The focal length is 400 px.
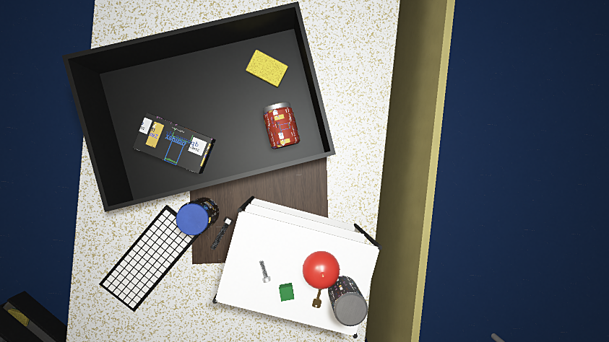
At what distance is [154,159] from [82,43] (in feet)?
3.619

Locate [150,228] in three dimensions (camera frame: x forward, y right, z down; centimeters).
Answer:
(116.5, -44.5, 16.6)

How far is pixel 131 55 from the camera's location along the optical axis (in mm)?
1084

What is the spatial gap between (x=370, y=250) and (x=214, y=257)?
0.524 m

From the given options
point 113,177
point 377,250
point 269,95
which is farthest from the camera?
point 269,95

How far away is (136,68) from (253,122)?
367mm

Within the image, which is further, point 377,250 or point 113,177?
point 113,177

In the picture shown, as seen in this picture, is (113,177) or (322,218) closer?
(113,177)

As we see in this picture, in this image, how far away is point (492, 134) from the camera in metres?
1.997

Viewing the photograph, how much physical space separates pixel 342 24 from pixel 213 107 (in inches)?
17.95

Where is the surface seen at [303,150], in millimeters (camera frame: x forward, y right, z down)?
(1194, -4, -61)

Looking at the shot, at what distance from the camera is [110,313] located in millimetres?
1183

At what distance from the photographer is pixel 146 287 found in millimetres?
1168

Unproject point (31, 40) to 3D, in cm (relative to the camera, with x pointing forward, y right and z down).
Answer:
(189.6, -127.4, -61.2)

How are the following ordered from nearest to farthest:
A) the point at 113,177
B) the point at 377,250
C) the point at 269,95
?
1. the point at 377,250
2. the point at 113,177
3. the point at 269,95

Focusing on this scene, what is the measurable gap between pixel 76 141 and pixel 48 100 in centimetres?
22.5

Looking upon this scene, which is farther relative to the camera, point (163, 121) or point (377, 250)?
point (163, 121)

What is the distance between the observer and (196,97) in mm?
1178

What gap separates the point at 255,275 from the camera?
2.862ft

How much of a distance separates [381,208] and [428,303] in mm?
826

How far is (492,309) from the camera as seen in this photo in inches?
79.35

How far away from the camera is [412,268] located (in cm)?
106.5

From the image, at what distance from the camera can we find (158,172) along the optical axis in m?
1.178
